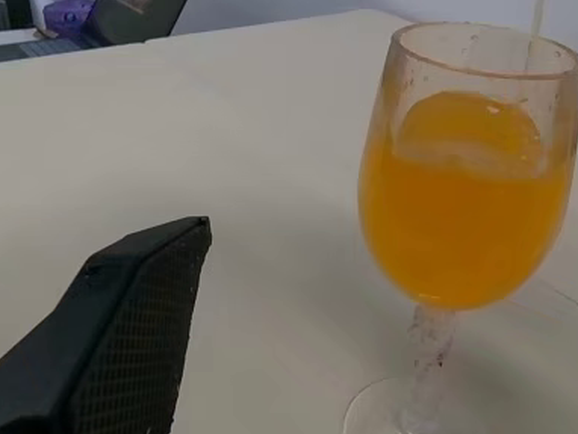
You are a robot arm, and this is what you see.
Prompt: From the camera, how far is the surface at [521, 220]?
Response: 18.8 cm.

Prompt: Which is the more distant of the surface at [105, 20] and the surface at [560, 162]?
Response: The surface at [105, 20].

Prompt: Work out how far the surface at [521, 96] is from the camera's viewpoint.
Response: 17.1 cm.

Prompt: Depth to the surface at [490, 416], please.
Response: 27.3 cm.

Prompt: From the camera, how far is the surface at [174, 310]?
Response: 8.9 cm.

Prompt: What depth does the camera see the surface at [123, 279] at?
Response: 7.7 cm.

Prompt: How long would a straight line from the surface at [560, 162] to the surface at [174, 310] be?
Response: 14.9 cm.

